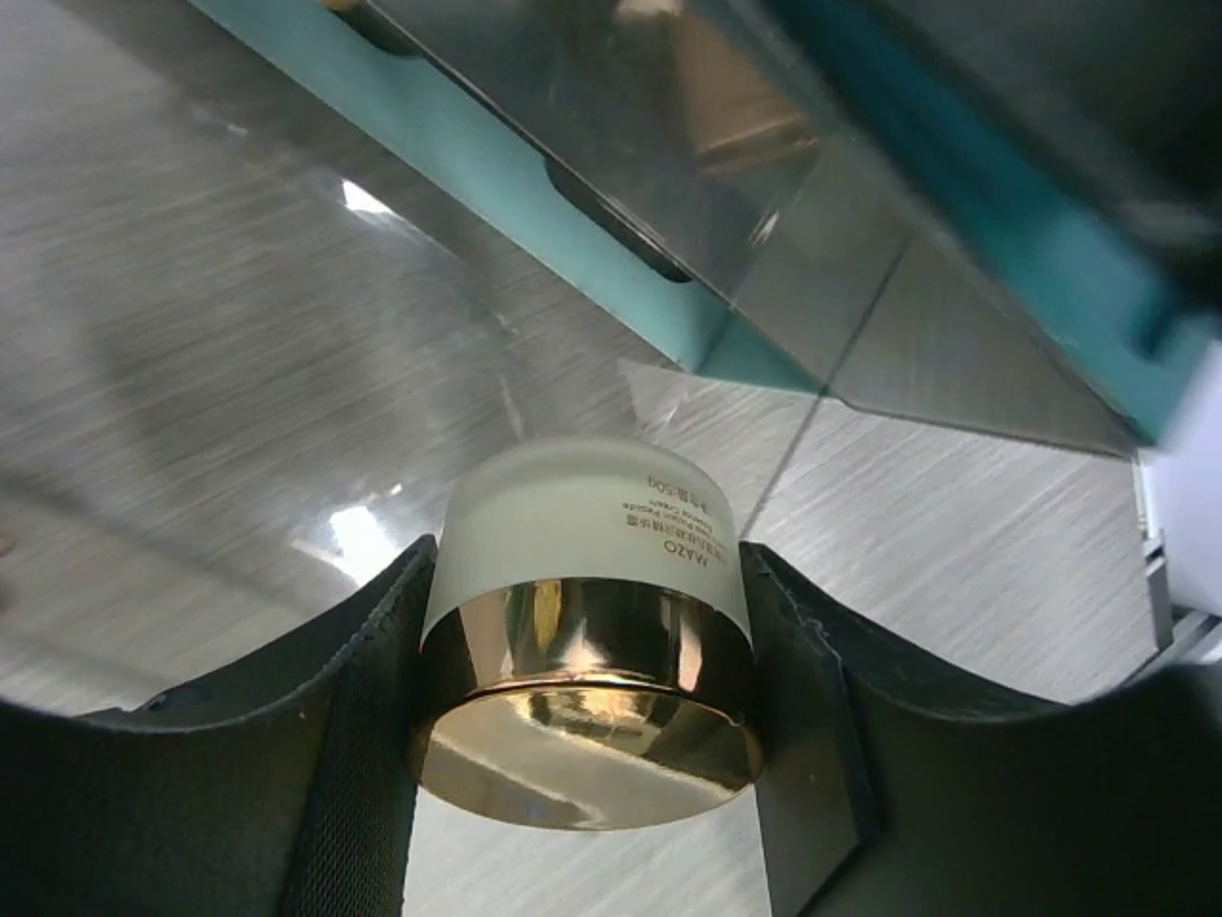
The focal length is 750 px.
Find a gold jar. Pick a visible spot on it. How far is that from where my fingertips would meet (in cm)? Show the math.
Where the fingertips would meet: at (595, 554), depth ≈ 14.9 cm
Gold jar: at (583, 650), depth ≈ 9.7 cm
Ahead = object depth - fingertip depth = 9.7 - 14.9 = -5.2 cm
Right of the fingertips ≈ 0.0 cm
Down from the fingertips ≈ 0.6 cm
Distance = √(ahead² + right² + down²) = √((-5.2)² + 0.0² + 0.6²) = 5.2 cm
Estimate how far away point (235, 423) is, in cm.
21.1
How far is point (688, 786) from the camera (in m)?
0.114
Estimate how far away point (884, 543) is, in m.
0.334
